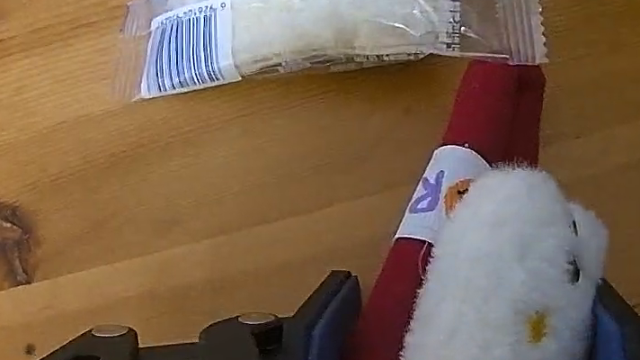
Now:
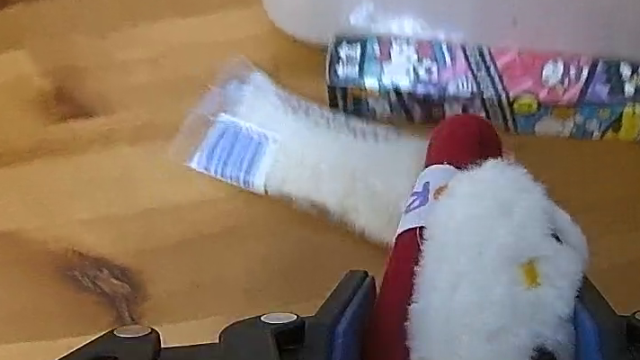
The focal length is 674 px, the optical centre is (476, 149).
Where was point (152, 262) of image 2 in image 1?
[48, 197]
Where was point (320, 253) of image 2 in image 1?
[250, 169]
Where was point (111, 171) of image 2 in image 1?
[3, 88]
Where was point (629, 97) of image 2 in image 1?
out of view
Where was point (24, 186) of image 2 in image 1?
out of view
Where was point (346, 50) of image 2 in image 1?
out of view
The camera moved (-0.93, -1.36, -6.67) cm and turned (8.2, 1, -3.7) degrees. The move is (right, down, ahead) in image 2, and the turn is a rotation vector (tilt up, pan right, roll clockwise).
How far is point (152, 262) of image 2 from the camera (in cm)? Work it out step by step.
In image 1: (48, 197)
Lens distortion: too large to triangulate
Depth ≈ 23.3 cm
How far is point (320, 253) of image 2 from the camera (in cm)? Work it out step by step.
In image 1: (250, 169)
Lens distortion: too large to triangulate
Depth ≈ 24.9 cm
